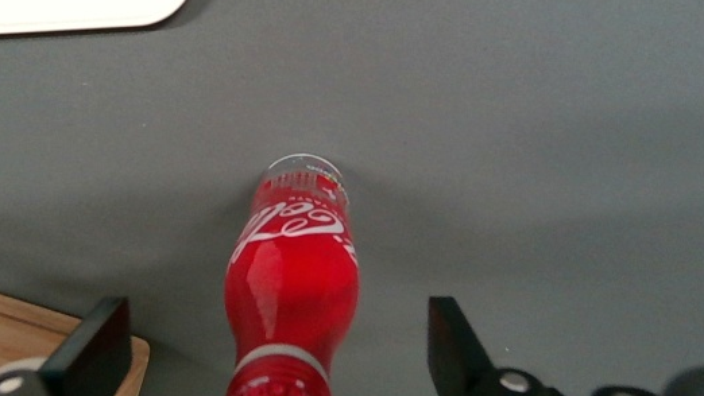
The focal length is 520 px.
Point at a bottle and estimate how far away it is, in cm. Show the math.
Location: (291, 280)
Edges: (226, 302), (356, 306)
Span in pixels = sqrt((356 - 226)**2 + (306 - 302)**2) = 130 px
True span ~ 4.6 cm
Depth = focal length * true span / span in pixels = 520 * 4.6 / 130 = 18.4 cm
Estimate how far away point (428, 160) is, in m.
0.30
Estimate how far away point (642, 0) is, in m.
0.28
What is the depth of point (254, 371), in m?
0.14
